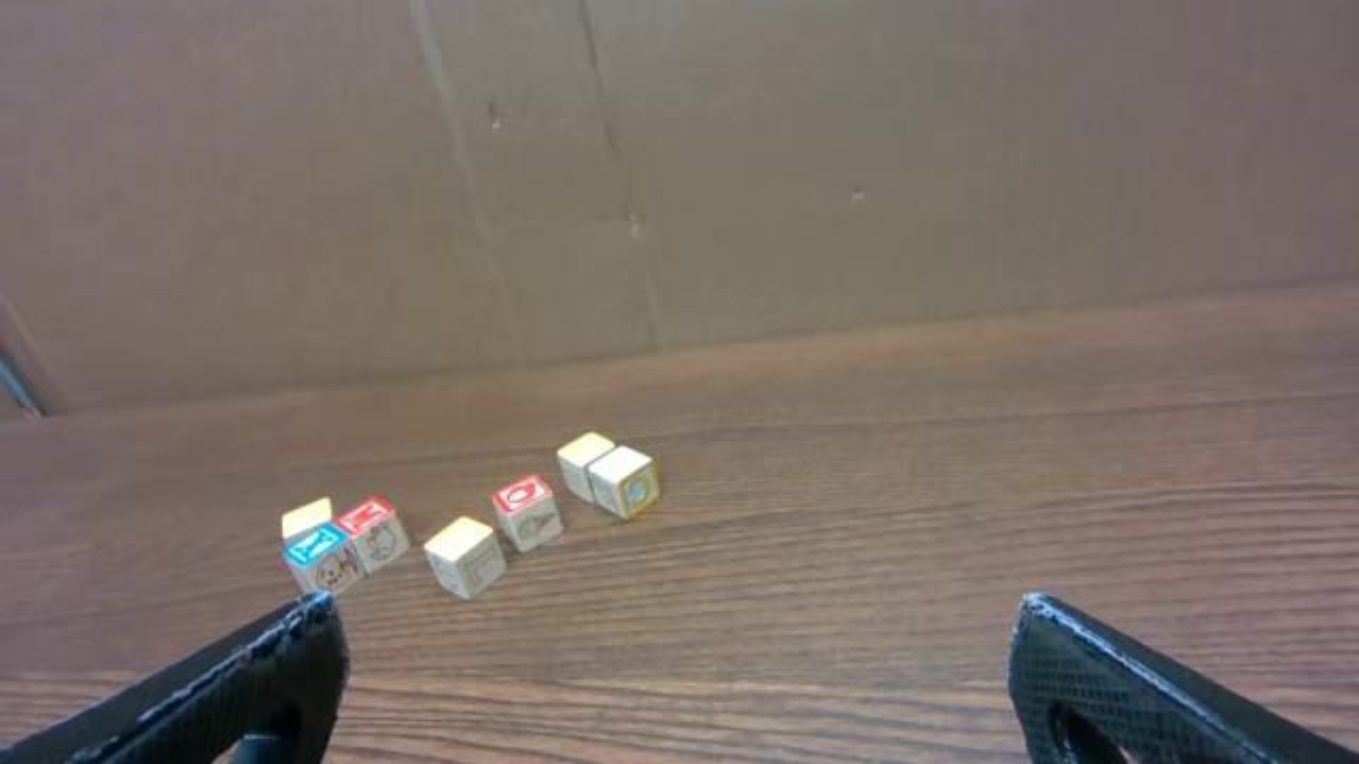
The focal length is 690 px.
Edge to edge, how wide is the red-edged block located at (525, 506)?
Roughly 0.034 m.

